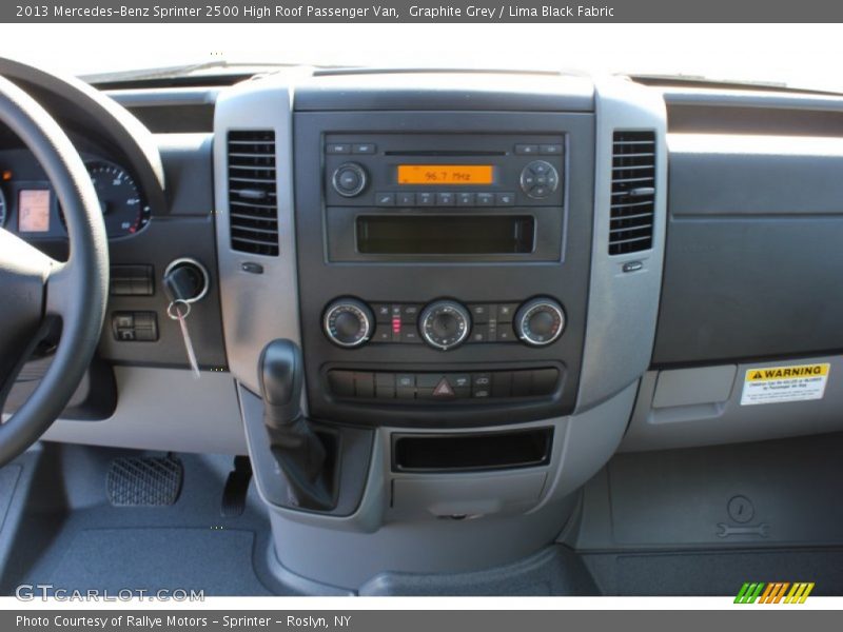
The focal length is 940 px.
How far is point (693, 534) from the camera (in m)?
1.16
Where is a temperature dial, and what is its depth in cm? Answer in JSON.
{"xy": [445, 324], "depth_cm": 83.8}
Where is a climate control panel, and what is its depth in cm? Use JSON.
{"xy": [443, 323], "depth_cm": 83.8}
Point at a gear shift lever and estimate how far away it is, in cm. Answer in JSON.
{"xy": [292, 426], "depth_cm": 81.3}
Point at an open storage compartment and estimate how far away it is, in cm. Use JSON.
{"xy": [472, 451], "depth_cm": 93.2}
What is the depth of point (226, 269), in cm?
86.9
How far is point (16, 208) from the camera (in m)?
0.90
